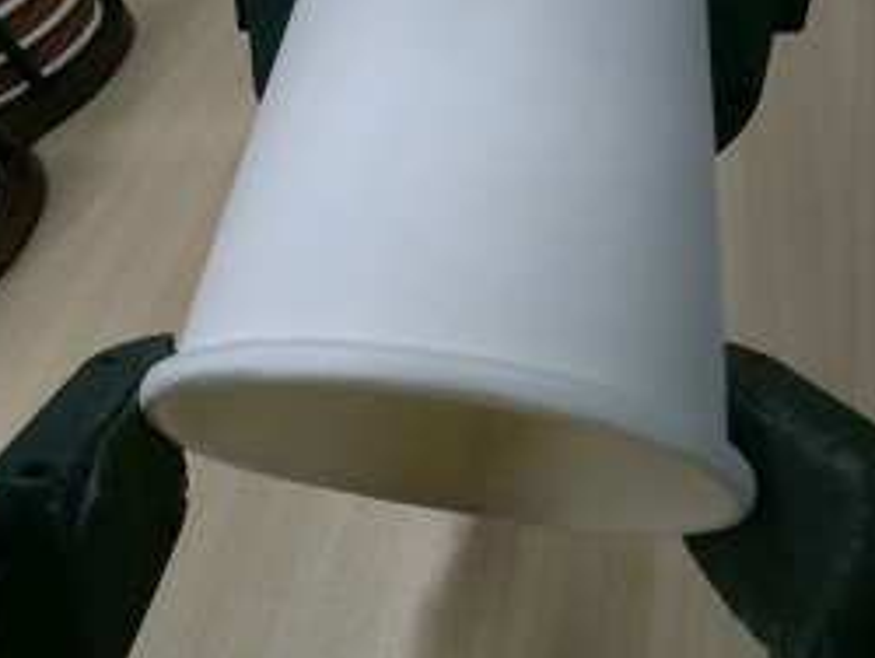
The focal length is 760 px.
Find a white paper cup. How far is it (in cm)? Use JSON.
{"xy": [449, 344], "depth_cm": 5.8}
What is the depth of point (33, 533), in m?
0.07
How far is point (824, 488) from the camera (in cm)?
6.7
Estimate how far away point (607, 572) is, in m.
0.14
